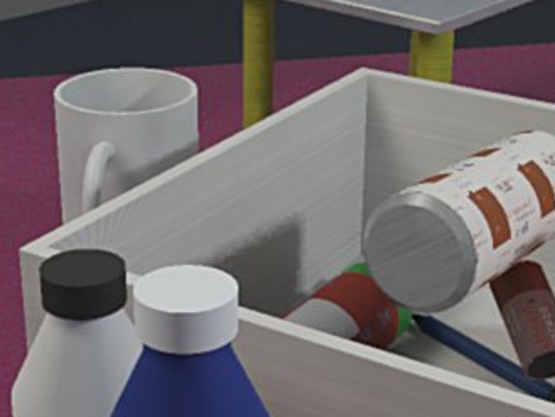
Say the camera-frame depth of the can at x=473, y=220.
0.567 m

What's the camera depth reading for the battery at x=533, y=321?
0.616 m

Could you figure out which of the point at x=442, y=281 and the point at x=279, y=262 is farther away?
the point at x=279, y=262

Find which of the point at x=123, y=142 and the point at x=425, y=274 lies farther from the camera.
the point at x=123, y=142

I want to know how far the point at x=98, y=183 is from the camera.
0.746 m

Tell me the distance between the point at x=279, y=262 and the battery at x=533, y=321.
0.187 m

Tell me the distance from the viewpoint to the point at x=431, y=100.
0.786 m

